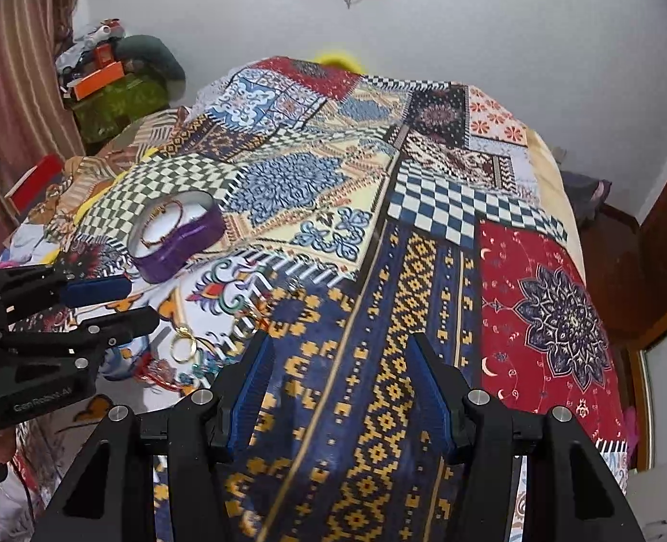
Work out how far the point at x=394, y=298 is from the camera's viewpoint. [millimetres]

I'd estimate 202 mm.

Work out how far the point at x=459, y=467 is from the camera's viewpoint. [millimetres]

I'd estimate 119 mm.

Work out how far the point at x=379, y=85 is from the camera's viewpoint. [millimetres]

I'd estimate 654 mm.

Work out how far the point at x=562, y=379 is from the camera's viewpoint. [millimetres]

I'd estimate 148 mm.

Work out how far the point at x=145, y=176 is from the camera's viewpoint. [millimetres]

I'd estimate 336 mm.

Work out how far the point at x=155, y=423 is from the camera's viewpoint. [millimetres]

I'd estimate 61 mm.

